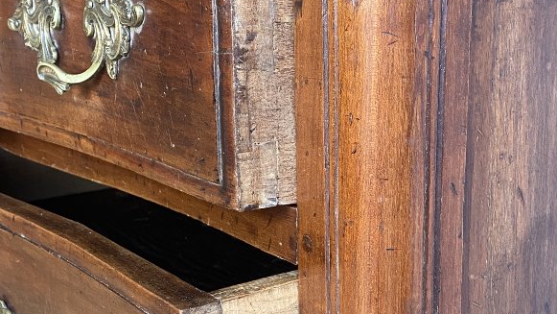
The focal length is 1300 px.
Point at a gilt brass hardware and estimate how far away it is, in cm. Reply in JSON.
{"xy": [96, 25], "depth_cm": 92.0}
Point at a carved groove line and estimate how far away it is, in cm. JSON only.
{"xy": [432, 182], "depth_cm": 82.4}
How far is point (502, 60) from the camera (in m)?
0.857
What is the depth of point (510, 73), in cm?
86.5
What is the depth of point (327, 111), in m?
0.815
